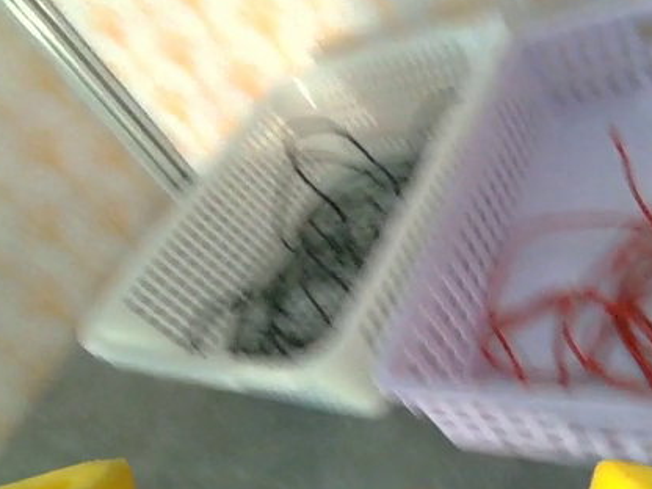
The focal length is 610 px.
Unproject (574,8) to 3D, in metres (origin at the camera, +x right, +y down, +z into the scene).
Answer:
(0.212, -0.201, 0.513)

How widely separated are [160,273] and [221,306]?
0.061 m

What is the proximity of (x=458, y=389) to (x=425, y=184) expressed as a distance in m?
0.140

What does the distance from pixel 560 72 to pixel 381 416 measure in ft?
1.016

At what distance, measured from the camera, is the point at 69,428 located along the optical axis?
59.2cm

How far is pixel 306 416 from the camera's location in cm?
43.8

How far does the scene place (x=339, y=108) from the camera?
24.37 inches

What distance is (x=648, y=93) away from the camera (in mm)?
467

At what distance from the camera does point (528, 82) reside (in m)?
0.488

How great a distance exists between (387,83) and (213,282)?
0.242m

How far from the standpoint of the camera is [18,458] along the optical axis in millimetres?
604

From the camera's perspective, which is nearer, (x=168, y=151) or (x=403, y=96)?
(x=403, y=96)

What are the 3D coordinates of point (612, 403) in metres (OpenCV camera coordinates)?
(0.115, 0.064, 0.237)

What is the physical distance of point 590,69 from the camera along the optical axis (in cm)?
47.8

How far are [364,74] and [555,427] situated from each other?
1.299ft

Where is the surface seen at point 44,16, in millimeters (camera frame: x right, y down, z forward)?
(-346, -281, 777)

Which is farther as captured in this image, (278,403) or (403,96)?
(403,96)

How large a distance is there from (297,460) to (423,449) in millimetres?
95

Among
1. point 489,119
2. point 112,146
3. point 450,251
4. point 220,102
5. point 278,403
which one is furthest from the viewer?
point 112,146

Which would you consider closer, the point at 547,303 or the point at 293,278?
the point at 547,303

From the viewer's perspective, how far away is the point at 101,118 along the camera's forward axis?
2.788ft

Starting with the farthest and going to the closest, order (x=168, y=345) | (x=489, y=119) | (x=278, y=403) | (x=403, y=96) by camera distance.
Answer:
(x=403, y=96)
(x=168, y=345)
(x=278, y=403)
(x=489, y=119)

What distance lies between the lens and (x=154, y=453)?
1.640 feet
